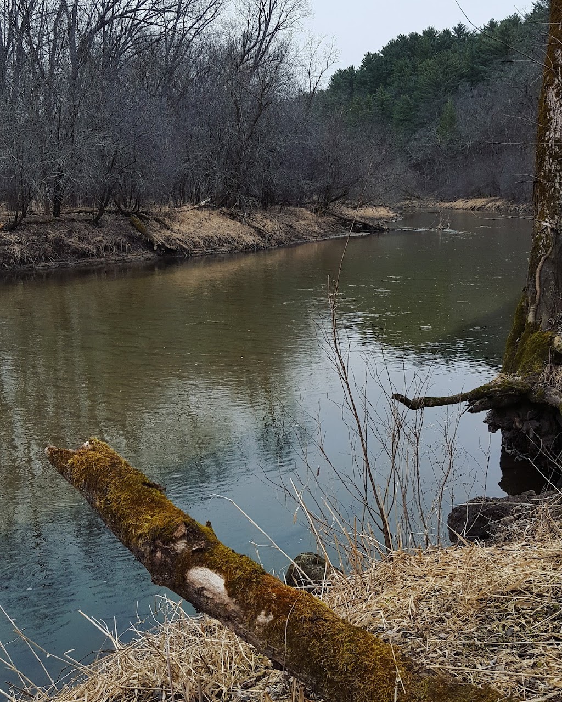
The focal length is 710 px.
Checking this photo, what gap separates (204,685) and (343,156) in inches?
1442

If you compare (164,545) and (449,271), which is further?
(449,271)

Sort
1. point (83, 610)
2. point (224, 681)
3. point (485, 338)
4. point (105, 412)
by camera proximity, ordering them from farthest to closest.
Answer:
point (485, 338) > point (105, 412) > point (83, 610) > point (224, 681)

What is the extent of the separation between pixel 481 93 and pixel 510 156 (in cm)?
2112

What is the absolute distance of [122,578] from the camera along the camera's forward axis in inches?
192

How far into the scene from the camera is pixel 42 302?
15.6 meters

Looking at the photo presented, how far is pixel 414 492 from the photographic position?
13.6 feet

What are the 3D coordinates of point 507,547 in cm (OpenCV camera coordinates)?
(102, 89, 321)

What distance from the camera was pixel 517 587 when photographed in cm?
257

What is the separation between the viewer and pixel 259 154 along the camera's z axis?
31188 mm

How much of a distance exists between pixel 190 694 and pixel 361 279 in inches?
673

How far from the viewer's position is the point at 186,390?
909cm

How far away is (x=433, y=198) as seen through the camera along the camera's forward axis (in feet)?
226

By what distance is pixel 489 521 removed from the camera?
421 cm

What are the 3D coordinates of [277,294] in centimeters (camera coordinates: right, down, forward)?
(-7, -134, 1673)

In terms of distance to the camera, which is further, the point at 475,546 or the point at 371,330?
the point at 371,330

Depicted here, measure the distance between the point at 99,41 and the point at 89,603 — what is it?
34.0 m

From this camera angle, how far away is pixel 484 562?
9.46ft

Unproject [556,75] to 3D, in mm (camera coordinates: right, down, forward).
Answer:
(2011, -2015, 5184)

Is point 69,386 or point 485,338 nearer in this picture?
point 69,386

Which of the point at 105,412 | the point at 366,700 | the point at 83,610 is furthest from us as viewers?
the point at 105,412

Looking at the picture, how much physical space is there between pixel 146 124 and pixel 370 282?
35.3 ft

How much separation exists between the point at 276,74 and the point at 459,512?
29531 mm
